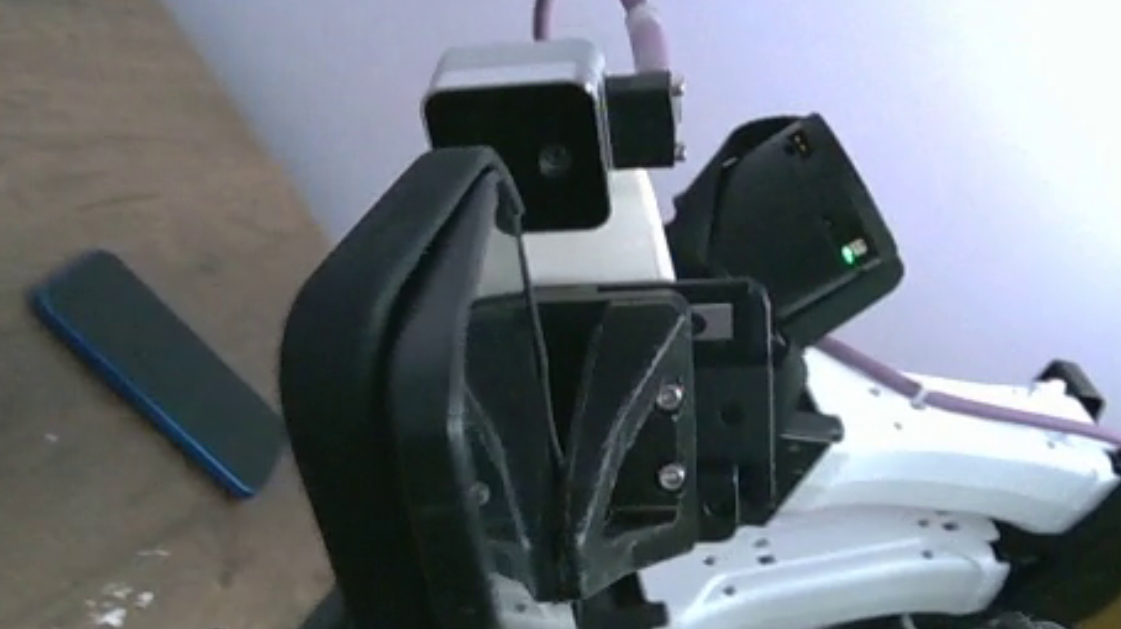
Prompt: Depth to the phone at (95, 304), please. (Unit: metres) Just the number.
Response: 0.484

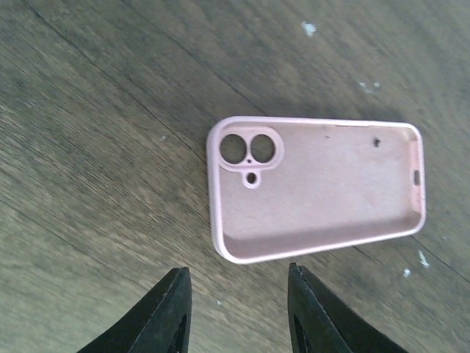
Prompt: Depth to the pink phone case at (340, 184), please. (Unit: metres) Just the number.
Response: 0.181

